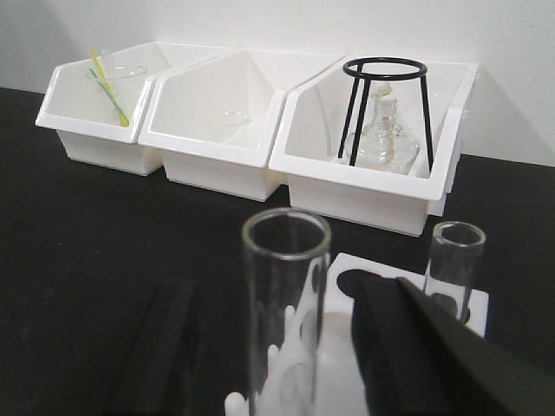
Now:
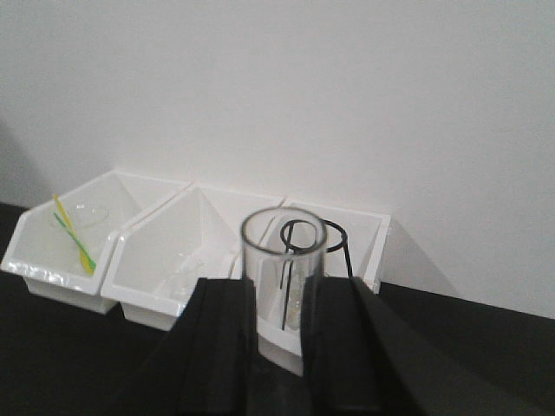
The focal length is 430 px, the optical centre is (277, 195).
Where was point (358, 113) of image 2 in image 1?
out of view
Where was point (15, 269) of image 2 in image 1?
[48, 122]
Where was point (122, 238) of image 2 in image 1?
[160, 82]
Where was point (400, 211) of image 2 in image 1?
[491, 57]
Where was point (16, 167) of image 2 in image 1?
[57, 51]
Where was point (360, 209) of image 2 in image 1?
[439, 59]
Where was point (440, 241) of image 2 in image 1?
[542, 92]
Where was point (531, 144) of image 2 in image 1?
out of view
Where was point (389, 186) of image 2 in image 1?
[479, 23]
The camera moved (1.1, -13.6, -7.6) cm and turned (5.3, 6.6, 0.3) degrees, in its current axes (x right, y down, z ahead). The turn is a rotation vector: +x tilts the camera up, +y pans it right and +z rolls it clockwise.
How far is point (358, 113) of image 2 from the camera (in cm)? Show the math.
In image 1: out of view, so can't triangulate
Depth ≈ 57.5 cm
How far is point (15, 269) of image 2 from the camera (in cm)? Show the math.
In image 1: (48, 122)
Lens distortion: small
With the camera's turn undone = (48, 122) rotated by (-5.3, -6.6, -0.3) degrees = (-17, 160)
Shift in y = 160 - 269 = -109 px
Pixels from centre = 160 - 195 = -35 px
Depth = (focal length × move down - pixels from centre × move ahead) / shift = (430 × (-13.6) - (-35) × (-7.6)) / (-109) = (-5848 - 266) / (-109) = -6114 / (-109) = 56.1 cm
